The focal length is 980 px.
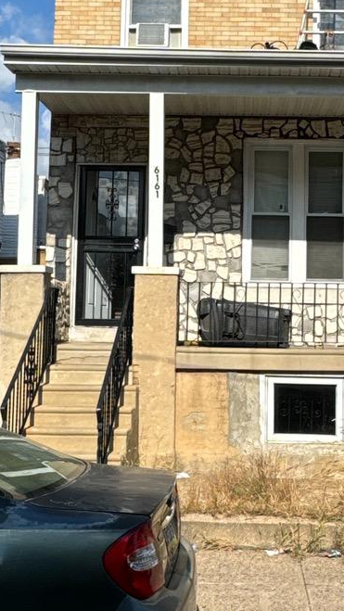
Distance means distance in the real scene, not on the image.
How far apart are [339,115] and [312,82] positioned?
165 cm

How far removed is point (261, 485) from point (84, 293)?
170 inches

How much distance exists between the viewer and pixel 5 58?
1027cm

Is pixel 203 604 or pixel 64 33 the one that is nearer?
pixel 203 604

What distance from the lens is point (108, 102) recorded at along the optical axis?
11.1 m

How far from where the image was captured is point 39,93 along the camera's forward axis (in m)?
10.7

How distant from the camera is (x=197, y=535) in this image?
25.9ft

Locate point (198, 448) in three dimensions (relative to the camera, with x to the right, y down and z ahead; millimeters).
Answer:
(286, 1486, 10358)

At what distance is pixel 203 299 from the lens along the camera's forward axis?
11.2 m

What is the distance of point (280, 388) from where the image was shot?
10.4 m

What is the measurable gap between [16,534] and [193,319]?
796 centimetres

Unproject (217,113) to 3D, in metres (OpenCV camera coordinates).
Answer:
(0.56, -2.36, 11.96)

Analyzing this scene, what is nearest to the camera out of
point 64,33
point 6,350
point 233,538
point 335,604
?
point 335,604

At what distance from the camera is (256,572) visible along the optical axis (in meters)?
7.17

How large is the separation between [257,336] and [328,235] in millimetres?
1948

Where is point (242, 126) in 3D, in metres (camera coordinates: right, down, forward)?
(0.87, -2.22, 12.05)

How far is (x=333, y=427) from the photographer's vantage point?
1045 centimetres

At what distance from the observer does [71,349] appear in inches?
447

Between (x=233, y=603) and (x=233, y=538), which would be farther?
(x=233, y=538)

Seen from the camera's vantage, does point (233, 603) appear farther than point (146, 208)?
No

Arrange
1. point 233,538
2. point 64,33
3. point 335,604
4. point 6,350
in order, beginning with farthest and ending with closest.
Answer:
1. point 64,33
2. point 6,350
3. point 233,538
4. point 335,604

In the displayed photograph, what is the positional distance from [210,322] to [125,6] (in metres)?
4.34

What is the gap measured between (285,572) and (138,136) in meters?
6.50
